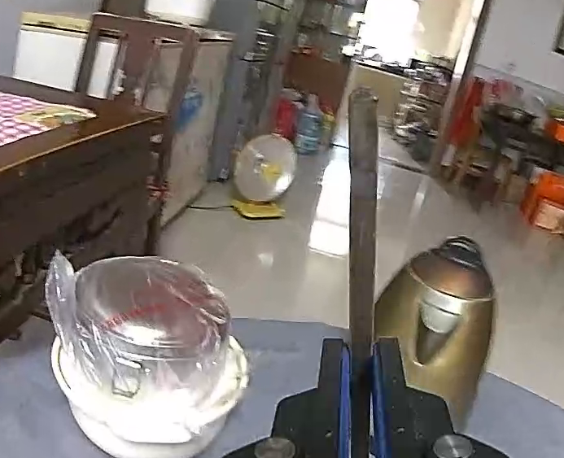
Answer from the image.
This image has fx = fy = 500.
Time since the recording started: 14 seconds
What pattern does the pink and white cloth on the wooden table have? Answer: It has a checked pattern.
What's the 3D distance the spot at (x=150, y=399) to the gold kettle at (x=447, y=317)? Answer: 27.1 cm
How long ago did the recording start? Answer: 14 seconds
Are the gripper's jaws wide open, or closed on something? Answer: The gripper is closed on a long, thin stick.
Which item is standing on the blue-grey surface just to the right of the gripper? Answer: A gold kettle
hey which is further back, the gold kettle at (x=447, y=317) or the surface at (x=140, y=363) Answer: The gold kettle at (x=447, y=317)
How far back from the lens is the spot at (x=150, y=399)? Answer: 37.4 cm
